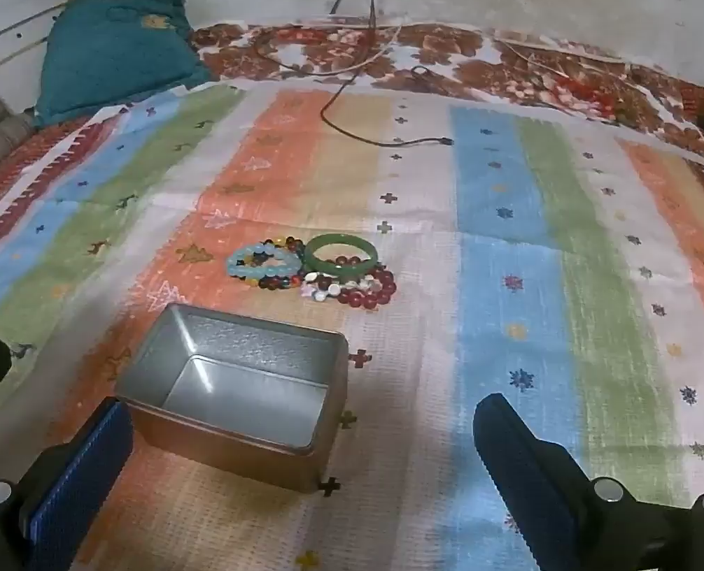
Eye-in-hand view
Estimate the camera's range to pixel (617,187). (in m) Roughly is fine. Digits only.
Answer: 0.57
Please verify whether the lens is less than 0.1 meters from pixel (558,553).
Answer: yes
